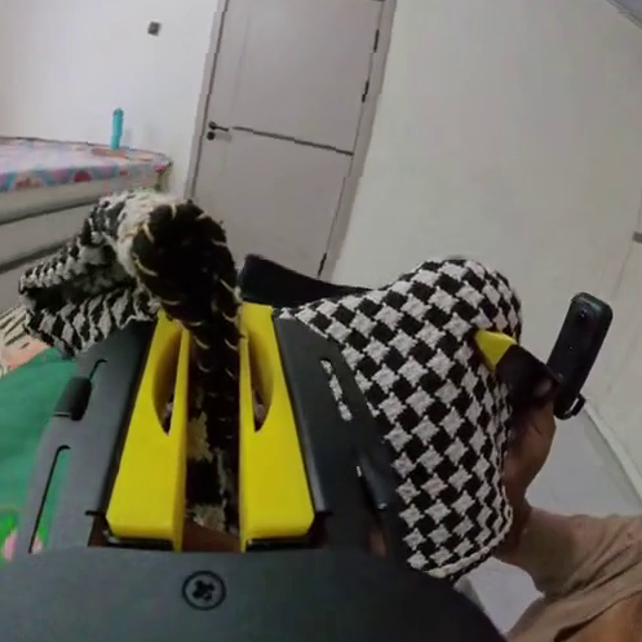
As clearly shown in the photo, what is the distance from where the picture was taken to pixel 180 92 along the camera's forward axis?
5.923 feet

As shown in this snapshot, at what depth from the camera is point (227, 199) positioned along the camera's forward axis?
202.2cm

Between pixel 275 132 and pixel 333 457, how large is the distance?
6.994ft

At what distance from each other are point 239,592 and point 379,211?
2116 millimetres

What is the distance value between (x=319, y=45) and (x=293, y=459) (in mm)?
2266

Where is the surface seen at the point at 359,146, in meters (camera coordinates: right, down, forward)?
(0.255, -0.955, 1.920)

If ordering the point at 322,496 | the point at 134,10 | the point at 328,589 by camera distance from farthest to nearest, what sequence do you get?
1. the point at 134,10
2. the point at 322,496
3. the point at 328,589

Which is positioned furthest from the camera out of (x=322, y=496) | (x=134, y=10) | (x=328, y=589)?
(x=134, y=10)

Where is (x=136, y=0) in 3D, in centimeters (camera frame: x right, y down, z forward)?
(-101.7, -209.1, 156.7)

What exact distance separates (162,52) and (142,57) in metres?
0.14

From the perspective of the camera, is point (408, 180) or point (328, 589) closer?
point (328, 589)

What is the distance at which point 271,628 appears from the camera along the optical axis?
0.140 feet

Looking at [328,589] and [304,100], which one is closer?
[328,589]

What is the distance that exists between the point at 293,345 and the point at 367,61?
7.236ft

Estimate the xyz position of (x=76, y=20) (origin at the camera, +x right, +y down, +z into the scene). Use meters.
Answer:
(-1.495, -2.110, 1.561)

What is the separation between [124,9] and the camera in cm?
158.2

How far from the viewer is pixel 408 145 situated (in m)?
1.90

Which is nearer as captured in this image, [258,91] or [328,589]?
[328,589]

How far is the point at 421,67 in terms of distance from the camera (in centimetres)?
175.2

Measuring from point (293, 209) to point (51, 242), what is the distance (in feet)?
4.32

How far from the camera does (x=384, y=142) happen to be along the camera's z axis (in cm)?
190.2

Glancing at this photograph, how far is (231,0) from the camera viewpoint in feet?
5.25

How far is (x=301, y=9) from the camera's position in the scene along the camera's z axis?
1642 mm
